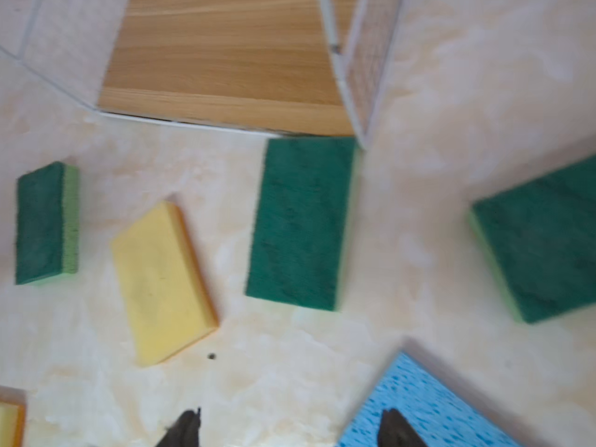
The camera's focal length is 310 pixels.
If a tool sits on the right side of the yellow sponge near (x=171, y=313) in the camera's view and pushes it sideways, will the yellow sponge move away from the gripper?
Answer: Yes.
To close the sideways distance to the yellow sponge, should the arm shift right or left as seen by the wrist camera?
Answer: Left.
